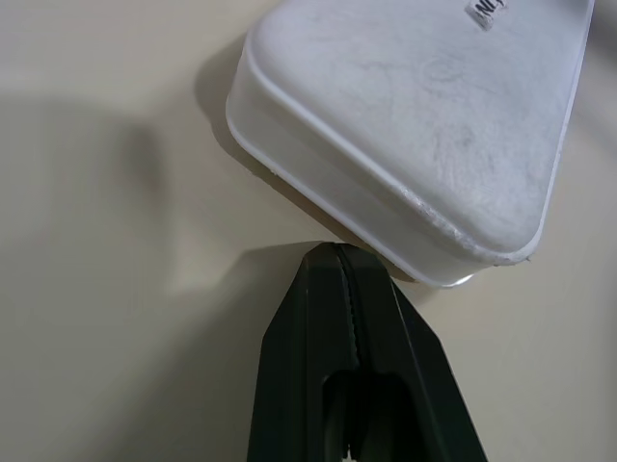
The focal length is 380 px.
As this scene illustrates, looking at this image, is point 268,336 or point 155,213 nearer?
point 268,336

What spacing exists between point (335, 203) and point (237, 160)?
3.1 centimetres

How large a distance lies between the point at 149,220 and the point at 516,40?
4.45 inches

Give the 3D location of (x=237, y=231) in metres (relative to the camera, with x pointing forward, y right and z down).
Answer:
(0.096, -0.018, 0.000)

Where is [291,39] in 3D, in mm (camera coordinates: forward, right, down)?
(77, -3, -40)

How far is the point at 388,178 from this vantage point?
76 millimetres

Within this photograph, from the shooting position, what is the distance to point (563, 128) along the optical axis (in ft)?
0.330

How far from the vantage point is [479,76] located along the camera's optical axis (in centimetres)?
9.3

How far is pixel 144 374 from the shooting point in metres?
0.078

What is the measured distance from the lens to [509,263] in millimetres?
81

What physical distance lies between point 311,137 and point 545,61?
0.271 ft

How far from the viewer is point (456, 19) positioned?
0.100m

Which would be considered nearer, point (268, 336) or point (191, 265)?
point (268, 336)

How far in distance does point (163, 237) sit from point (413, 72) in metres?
0.069

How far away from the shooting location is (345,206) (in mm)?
89

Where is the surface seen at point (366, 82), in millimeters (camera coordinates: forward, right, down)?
(79, 12, -32)

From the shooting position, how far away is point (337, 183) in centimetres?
8.4

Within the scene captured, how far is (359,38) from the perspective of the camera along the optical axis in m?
0.084

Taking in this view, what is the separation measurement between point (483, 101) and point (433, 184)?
0.102 feet
